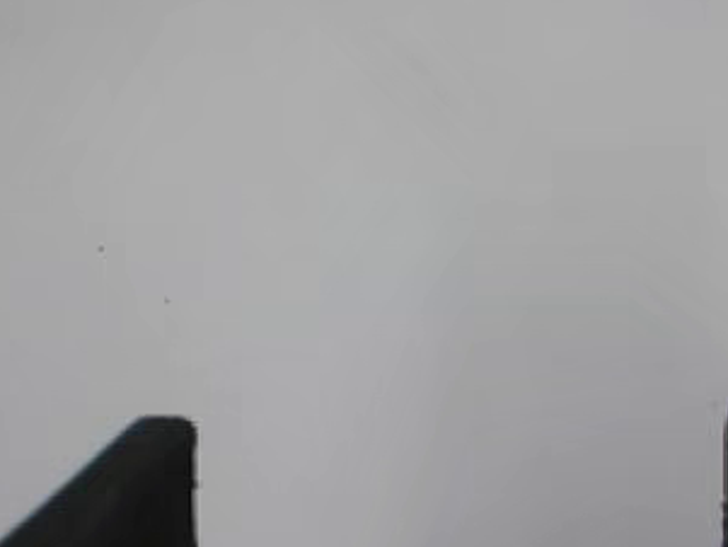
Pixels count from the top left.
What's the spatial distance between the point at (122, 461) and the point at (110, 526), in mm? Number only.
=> 11
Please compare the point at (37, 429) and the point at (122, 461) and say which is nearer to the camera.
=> point at (122, 461)
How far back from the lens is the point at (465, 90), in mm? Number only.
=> 448
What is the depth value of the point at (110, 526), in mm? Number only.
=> 96
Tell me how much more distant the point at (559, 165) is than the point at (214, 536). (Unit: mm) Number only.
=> 77
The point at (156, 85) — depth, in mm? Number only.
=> 453
